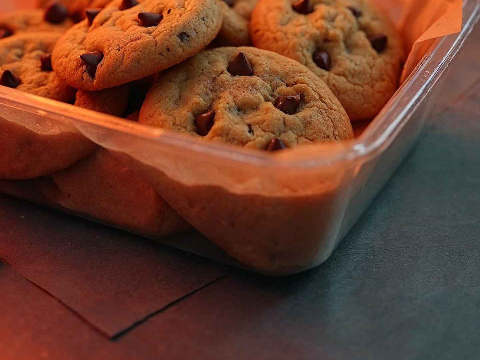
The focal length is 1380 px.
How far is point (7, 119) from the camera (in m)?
0.537
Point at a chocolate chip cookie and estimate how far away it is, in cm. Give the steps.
Location: (246, 101)
Opposite edges: (149, 91), (346, 114)
Span in pixels = sqrt((346 - 149)**2 + (114 - 91)**2) = 198 px
Actual span ~ 7.6 cm
Distance from the camera = focal length * actual span / span in pixels = 1380 * 7.6 / 198 = 53.0 cm
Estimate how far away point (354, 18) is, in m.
0.580
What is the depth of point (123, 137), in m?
0.512
